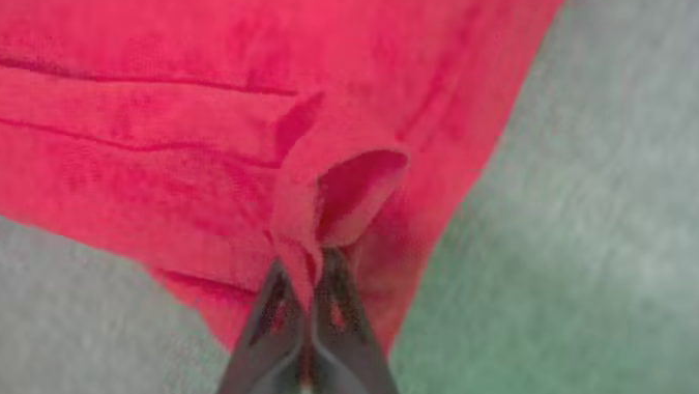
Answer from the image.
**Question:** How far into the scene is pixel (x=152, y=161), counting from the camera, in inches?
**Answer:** around 4.7 inches

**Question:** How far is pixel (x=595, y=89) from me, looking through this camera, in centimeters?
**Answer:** around 12.1 centimeters

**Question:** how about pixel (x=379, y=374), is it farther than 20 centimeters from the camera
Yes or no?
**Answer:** no

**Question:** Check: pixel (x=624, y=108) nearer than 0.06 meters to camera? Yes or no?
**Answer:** no

